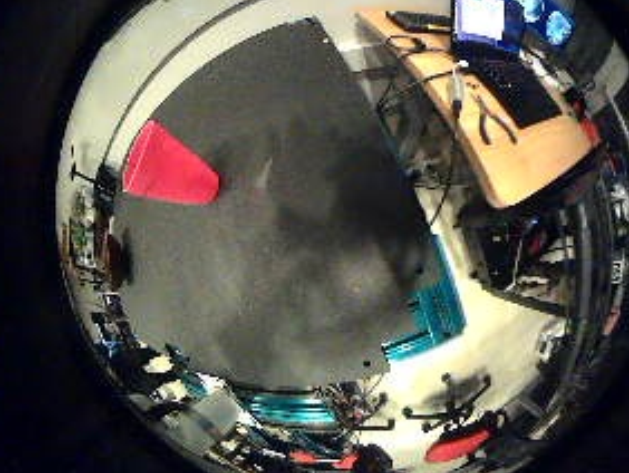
| 3D dist pixel <262, 329> to pixel <395, 280> | 18 cm |
| 3D dist pixel <371, 56> to pixel <288, 54> | 50 cm |
| 3D dist pixel <467, 81> to pixel <246, 192> | 45 cm |
| pixel <246, 192> depth value | 23 cm |
| pixel <262, 329> camera distance | 21 cm |
